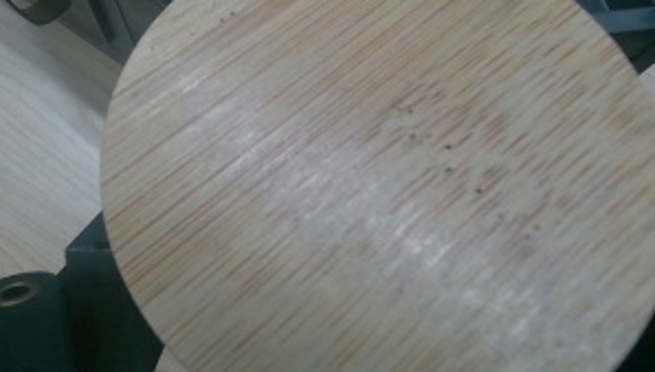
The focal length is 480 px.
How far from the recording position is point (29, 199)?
0.256 metres

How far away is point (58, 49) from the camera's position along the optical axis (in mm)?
289

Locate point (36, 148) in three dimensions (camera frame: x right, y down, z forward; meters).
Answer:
(-0.167, -0.021, 0.265)

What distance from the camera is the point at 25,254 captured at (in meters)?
0.246

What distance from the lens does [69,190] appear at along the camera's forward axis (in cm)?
26.0

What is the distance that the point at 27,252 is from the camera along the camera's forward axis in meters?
0.247

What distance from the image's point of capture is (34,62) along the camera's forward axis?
28.3 cm

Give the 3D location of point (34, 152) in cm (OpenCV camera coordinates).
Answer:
(-16.7, -1.9, 26.4)

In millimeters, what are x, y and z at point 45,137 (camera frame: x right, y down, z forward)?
(-163, -28, 268)

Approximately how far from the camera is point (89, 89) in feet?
0.924

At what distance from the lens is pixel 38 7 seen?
0.770 feet

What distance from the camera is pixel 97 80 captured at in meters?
0.284
